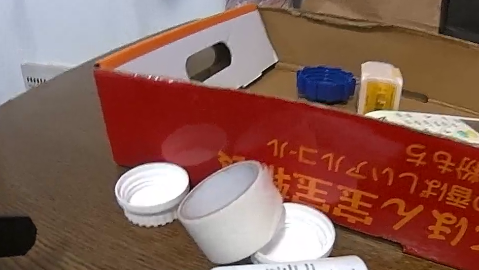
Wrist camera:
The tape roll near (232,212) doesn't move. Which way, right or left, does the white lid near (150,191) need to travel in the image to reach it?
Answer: Right
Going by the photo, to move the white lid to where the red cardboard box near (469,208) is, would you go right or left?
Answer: Right
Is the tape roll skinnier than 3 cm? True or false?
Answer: False
